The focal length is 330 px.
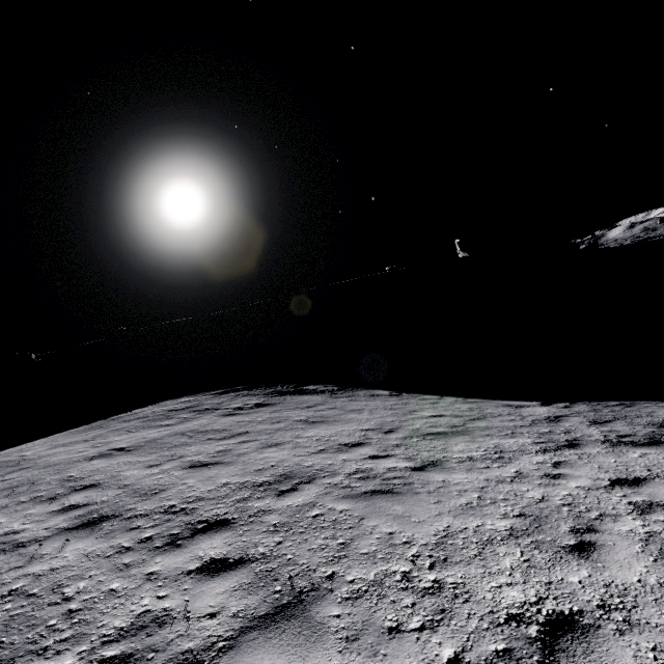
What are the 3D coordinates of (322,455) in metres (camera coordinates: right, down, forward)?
(-0.23, 2.84, 7.61)

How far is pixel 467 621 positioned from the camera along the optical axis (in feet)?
9.02

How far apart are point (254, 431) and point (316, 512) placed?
6161mm

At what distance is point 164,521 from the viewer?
510cm

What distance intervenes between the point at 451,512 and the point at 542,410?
7.60 m

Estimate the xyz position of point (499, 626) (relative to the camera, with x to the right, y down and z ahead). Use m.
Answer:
(1.35, 2.37, 2.68)

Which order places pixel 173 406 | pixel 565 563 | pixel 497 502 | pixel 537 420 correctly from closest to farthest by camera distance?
1. pixel 565 563
2. pixel 497 502
3. pixel 537 420
4. pixel 173 406

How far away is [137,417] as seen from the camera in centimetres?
1648

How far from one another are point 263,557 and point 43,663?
1.98 metres

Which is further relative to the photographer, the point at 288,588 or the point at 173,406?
the point at 173,406

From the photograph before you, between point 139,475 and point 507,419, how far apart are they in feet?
31.9

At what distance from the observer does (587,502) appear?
456 cm

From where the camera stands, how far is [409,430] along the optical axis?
9336 millimetres

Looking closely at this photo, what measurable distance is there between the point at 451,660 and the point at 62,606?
3.82 metres

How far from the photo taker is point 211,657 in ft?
8.71

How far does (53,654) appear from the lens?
285cm

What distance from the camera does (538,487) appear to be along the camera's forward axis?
518cm

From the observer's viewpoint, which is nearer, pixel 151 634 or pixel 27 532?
pixel 151 634

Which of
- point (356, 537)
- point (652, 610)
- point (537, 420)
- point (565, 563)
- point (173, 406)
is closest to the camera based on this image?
point (652, 610)

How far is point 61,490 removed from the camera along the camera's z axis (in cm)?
705

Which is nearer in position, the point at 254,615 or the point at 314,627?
the point at 314,627

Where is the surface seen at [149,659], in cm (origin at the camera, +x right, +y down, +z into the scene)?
(-148, 266, 270)

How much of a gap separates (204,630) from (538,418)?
9.64 meters
